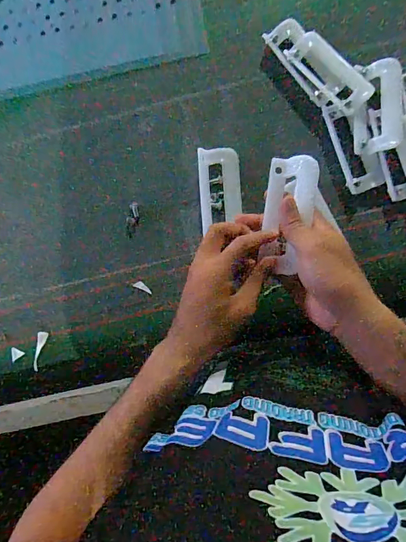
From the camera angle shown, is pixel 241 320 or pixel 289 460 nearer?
pixel 289 460

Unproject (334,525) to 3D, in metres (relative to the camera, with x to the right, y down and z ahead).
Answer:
(0.076, 0.146, 0.224)

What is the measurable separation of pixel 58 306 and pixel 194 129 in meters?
0.311

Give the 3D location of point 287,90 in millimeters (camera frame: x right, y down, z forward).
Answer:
(113, -240, 522)

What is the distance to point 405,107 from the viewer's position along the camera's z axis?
488 millimetres

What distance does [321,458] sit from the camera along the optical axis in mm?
277

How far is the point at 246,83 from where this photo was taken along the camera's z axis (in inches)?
21.07

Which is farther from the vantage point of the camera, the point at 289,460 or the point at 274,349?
the point at 274,349

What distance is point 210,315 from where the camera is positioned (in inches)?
15.51

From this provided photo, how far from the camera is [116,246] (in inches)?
21.61

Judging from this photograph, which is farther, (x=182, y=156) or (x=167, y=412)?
(x=182, y=156)

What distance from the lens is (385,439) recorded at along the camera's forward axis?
0.295 meters

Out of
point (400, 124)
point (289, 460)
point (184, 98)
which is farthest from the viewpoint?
point (184, 98)

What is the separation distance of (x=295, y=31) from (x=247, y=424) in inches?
19.51

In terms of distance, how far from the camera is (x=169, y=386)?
0.376 metres

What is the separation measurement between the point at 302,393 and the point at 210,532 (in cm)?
17.0

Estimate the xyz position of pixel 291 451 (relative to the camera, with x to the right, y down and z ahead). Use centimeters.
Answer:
(6.4, 13.0, 28.2)

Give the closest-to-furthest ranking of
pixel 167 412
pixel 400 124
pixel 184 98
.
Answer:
pixel 167 412 → pixel 400 124 → pixel 184 98

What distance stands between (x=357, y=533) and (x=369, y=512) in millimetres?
20

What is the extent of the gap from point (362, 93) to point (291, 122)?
93 millimetres

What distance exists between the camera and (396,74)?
1.605 feet

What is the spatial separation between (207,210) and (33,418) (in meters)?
0.352

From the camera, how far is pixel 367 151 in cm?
50.0
